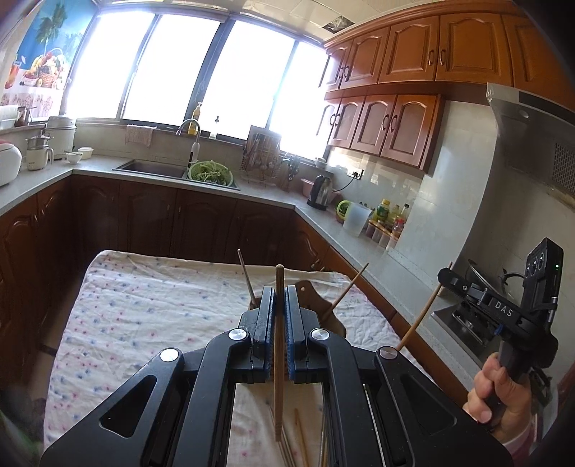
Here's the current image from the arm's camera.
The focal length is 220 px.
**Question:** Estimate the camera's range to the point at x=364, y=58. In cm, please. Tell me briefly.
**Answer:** Looking through the camera, the point at x=364, y=58 is about 104.7 centimetres away.

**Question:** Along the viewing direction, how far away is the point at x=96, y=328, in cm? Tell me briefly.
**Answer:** The point at x=96, y=328 sits 27.9 centimetres from the camera.

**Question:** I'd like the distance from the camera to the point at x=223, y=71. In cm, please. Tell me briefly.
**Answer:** Relative to the camera, the point at x=223, y=71 sits at a depth of 147.2 centimetres.

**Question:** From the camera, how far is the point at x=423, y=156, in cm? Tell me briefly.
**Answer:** From the lens, the point at x=423, y=156 is about 82.9 centimetres away.

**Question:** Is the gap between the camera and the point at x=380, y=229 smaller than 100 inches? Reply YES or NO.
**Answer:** YES

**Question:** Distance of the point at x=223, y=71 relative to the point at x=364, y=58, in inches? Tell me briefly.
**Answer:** From the point at x=364, y=58 to the point at x=223, y=71 it is 45.1 inches.

